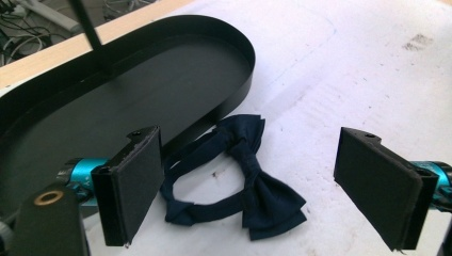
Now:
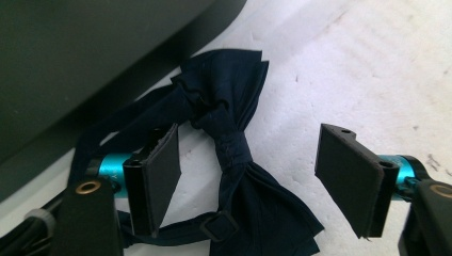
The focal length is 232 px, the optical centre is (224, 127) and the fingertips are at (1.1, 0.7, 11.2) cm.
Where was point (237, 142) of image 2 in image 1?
[253, 159]
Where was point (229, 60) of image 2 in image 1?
[243, 119]
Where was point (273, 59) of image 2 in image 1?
[267, 119]
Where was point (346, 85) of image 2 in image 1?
[310, 132]
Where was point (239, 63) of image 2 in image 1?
[249, 120]
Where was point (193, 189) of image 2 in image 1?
[227, 191]
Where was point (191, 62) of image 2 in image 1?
[222, 122]
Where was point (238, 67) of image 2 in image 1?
[248, 123]
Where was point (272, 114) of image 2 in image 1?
[270, 148]
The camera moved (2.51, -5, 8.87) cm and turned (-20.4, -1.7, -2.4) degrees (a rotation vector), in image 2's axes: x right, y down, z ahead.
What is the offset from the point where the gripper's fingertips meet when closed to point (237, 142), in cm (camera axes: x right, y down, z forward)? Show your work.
Same point in image 1: (253, 159)
Lens distortion: small
Without the rotation = (253, 159) rotated by (20.4, 1.7, 2.4) degrees = (261, 77)
Shift in y = 77 - 142 = -65 px
Pixels from centre = 77 - 127 = -50 px
Depth = (focal length × move down - pixels from centre × move ahead) / shift = (232 × (-5) - (-50) × 8.87) / (-65) = (-1160 - (-443.5)) / (-65) = -716.5 / (-65) = 11.0 cm
Right of the camera = (x - centre x) × depth / focal length = (237 - 224) × 11.0 / 232 = 0.6 cm
Down from the camera = (y - centre y) × depth / focal length = (142 - 127) × 11.0 / 232 = 0.7 cm
From the fingertips = (right, down, depth) - fingertips = (0.6, 0.7, 11.0) - (1.1, 0.7, 11.2) = (-0.5, 0.0, -0.2) cm
Between the fingers? yes
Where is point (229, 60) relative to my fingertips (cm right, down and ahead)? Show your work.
Same point in image 1: (243, 119)
Lens distortion: small
Without the rotation = (243, 119) rotated by (20.4, 1.7, 2.4) degrees = (254, 32)
Shift in y = 32 - 60 = -28 px
Pixels from centre = 32 - 127 = -95 px
Depth = (focal length × move down - pixels from centre × move ahead) / shift = (232 × (-5) - (-95) × 8.87) / (-28) = (-1160 - (-842.65)) / (-28) = -317.35 / (-28) = 11.3 cm
Right of the camera = (x - centre x) × depth / focal length = (229 - 224) × 11.3 / 232 = 0.2 cm
Down from the camera = (y - centre y) × depth / focal length = (60 - 127) × 11.3 / 232 = -3.3 cm
From the fingertips = (right, down, depth) - fingertips = (0.2, -3.3, 11.3) - (1.1, 0.7, 11.2) = (-0.9, -4.0, 0.1) cm
Between the fingers? no
